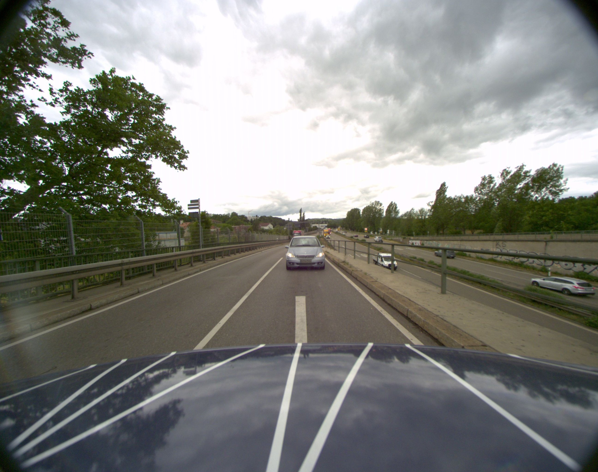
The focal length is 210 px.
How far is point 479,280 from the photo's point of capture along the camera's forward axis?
75.8 feet

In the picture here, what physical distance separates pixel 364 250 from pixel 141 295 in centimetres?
5464

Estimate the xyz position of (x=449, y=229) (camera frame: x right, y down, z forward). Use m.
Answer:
(56.38, -3.45, 79.11)

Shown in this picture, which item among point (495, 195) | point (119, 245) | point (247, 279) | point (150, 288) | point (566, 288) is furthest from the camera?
point (495, 195)

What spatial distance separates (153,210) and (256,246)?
1143cm

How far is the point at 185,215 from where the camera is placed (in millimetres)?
12287

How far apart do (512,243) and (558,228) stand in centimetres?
1068

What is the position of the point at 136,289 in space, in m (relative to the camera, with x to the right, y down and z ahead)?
(-5.02, 1.58, 6.44)

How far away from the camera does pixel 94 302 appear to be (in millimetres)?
5249

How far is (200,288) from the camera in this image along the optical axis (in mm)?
7013

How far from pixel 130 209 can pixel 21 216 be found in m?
3.55

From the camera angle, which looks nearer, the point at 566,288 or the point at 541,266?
the point at 566,288

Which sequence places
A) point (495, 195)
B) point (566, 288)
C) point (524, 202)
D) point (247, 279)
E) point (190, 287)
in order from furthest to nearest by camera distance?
1. point (495, 195)
2. point (524, 202)
3. point (566, 288)
4. point (247, 279)
5. point (190, 287)

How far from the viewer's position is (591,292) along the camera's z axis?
18.5 m

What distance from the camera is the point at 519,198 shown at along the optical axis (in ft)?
152

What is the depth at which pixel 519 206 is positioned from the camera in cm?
4529

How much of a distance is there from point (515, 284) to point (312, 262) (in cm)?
2882

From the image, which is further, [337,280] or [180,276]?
[180,276]

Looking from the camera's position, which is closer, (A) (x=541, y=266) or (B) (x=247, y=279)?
(B) (x=247, y=279)

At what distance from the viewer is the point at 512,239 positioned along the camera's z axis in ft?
135

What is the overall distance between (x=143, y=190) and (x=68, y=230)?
7056 mm

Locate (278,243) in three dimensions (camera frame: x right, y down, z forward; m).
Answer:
(-4.40, 1.14, 42.09)

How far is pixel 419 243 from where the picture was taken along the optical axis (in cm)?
6354
